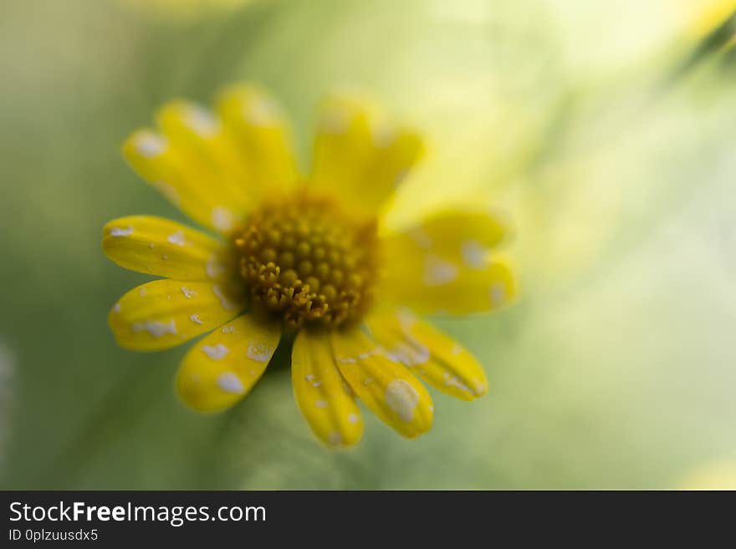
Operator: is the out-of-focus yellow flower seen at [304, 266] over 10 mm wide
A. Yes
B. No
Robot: A.
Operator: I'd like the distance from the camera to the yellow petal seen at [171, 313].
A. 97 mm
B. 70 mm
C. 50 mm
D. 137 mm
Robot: C.
